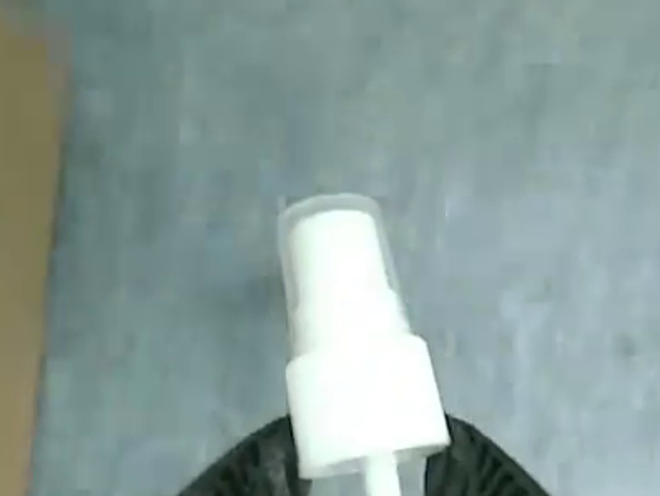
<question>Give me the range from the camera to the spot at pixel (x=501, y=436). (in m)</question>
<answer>0.15</answer>
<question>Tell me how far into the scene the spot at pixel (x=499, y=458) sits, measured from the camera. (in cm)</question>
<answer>11</answer>
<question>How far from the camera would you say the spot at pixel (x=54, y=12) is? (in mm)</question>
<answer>157</answer>
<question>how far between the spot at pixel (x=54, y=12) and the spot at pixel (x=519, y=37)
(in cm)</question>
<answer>9</answer>
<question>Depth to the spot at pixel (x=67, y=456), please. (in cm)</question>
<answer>16</answer>
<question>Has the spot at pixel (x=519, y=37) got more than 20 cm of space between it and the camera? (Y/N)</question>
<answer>N.</answer>
